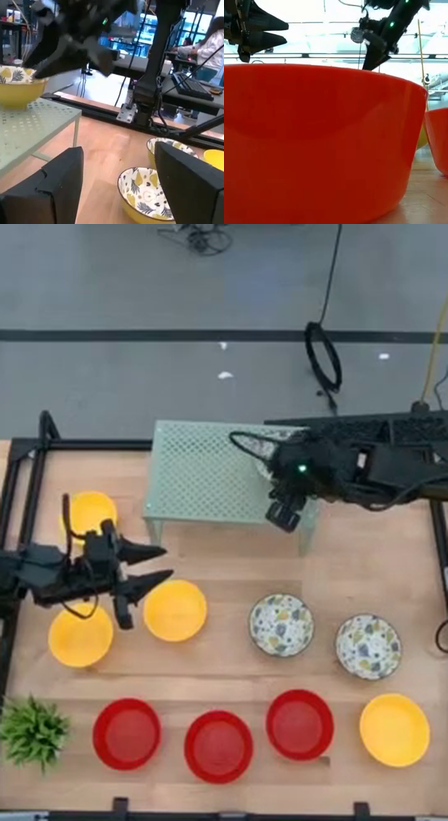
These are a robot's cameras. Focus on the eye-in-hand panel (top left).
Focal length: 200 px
- whats the distance gripper tips -> the whitish leaf-patterned mini bowl at (11, 84)
Reply in plain English.
- About 23.9 centimeters straight-line.
